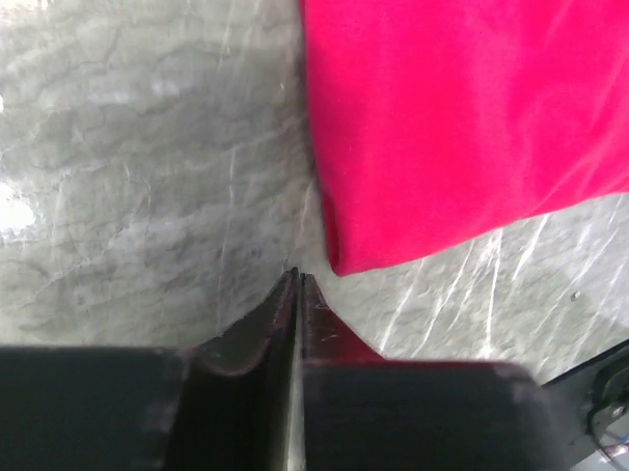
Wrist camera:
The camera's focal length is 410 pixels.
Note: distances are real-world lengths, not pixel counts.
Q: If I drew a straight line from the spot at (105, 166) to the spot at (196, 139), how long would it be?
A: approximately 1.1 inches
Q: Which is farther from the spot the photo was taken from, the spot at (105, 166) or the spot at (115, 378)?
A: the spot at (105, 166)
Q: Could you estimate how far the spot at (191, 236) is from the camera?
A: approximately 5.2 inches
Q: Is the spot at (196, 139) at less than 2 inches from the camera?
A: no
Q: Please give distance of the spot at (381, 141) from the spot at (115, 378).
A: approximately 5.1 inches
